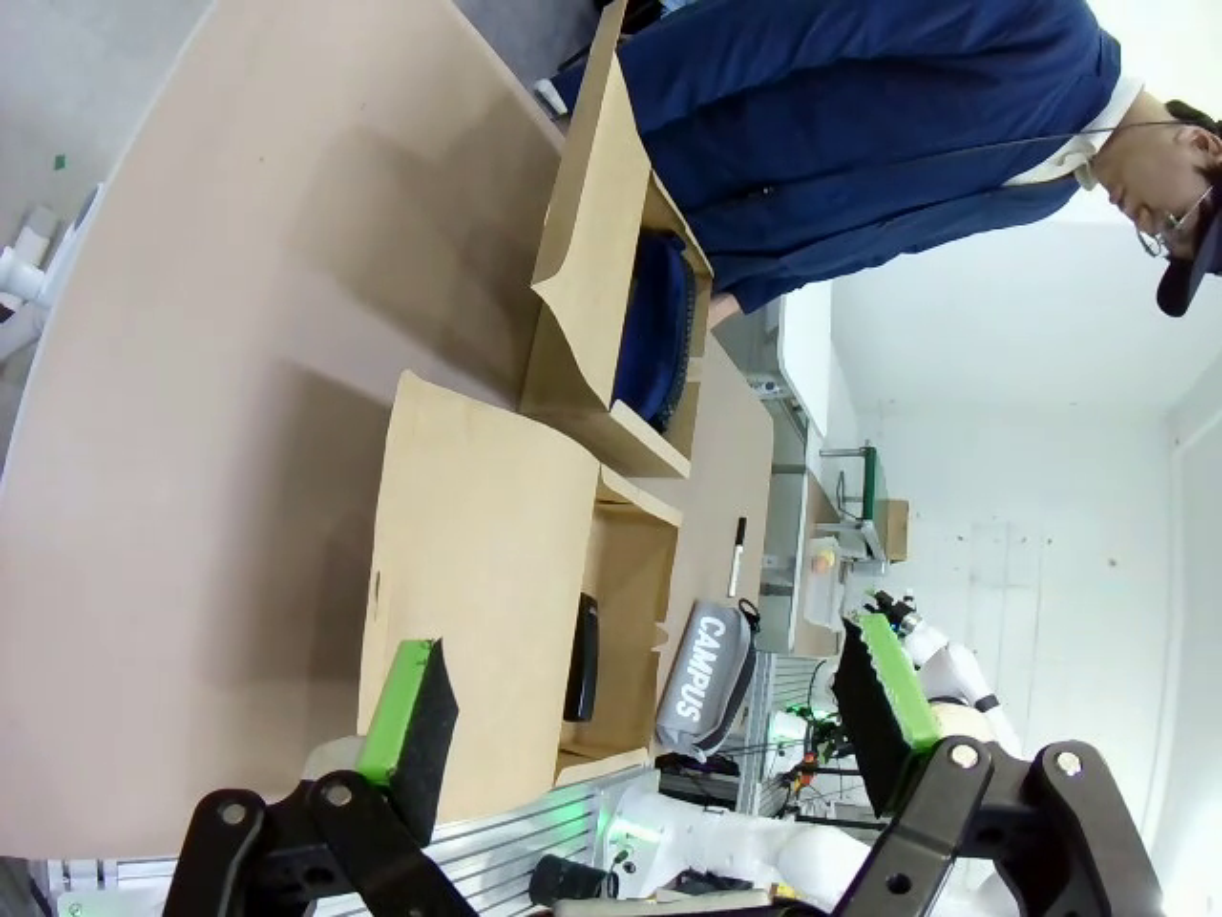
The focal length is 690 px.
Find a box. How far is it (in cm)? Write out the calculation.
Location: (503, 520)
Opposite edges: (490, 813), (539, 424)
Apparent span = sqrt((539 - 490)^2 + (813 - 424)^2) = 392 px
True span: about 24.4 cm
Distance from the camera = focal length * true span / apparent span = 690 * 24.4 / 392 = 42.9 cm
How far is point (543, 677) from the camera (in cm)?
44.5
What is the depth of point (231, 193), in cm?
31.5
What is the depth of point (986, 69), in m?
0.550
